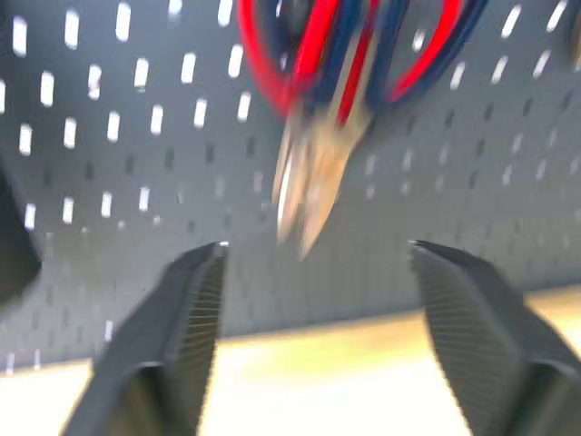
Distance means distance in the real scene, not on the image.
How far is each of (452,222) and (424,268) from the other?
172 mm

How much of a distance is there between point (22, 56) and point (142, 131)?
0.058 meters

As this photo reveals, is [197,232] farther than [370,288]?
No

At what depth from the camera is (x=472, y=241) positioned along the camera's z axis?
26.5 cm

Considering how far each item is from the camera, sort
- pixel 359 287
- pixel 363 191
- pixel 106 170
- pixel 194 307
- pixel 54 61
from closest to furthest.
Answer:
pixel 194 307 → pixel 54 61 → pixel 106 170 → pixel 363 191 → pixel 359 287

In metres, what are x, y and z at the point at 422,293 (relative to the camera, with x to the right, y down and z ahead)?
(0.036, 0.020, 0.099)

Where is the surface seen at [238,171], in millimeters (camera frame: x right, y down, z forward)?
(-30, -28, 211)

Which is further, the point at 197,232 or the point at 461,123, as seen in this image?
the point at 197,232

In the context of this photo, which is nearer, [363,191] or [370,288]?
[363,191]

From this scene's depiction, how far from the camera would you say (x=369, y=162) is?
0.698 ft

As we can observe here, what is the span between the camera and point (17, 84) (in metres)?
0.168

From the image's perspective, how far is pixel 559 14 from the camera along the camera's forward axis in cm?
17.3

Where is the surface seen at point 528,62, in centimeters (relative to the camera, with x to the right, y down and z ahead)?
(12.4, -8.2, 18.5)

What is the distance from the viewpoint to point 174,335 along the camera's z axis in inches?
2.48

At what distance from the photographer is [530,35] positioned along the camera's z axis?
17.7 cm

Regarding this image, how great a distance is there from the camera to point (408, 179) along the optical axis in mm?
223

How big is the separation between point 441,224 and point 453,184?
0.033m

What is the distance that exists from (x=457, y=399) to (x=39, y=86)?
20.7 cm

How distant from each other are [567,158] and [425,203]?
93mm

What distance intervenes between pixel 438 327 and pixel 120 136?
0.577 feet

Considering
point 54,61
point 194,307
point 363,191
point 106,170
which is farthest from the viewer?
point 363,191

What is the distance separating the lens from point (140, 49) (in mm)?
163

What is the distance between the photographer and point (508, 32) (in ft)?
0.573
